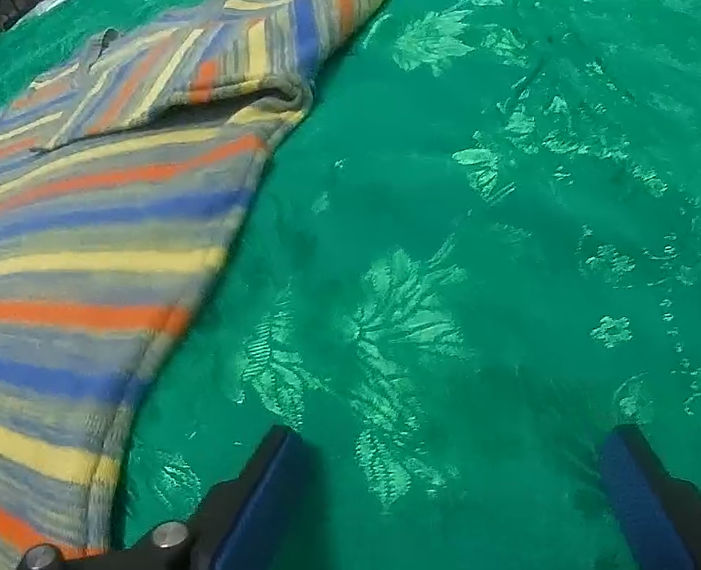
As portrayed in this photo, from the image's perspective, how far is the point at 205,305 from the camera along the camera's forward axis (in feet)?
0.485

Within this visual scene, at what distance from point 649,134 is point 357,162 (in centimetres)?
10.0

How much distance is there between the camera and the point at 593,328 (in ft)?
0.371

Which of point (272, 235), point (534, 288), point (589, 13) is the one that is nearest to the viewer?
point (534, 288)

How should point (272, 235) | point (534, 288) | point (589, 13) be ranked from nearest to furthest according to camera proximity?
1. point (534, 288)
2. point (272, 235)
3. point (589, 13)

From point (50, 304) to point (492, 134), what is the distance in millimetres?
167

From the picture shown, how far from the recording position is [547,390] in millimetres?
109

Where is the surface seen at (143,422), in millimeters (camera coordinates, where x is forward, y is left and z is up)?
(130, 61, -38)

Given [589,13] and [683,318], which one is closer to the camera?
[683,318]

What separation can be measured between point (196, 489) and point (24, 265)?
0.427ft

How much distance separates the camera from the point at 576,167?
0.458 ft

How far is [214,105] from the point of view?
0.210 meters

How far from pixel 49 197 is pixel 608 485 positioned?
24.9 cm

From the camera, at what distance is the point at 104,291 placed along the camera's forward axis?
0.155 m

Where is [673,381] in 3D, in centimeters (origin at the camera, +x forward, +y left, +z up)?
(10.0, -7.8, -2.4)

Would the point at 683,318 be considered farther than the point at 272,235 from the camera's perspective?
No

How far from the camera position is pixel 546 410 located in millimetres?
107

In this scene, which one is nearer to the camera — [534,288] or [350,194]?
[534,288]

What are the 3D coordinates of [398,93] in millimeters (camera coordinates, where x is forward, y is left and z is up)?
(181, -16, 74)

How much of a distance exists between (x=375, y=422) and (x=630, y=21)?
21.2 cm

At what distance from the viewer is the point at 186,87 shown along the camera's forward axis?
0.699 ft

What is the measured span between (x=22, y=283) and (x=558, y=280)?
0.194 m

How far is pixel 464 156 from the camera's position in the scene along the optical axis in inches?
5.98
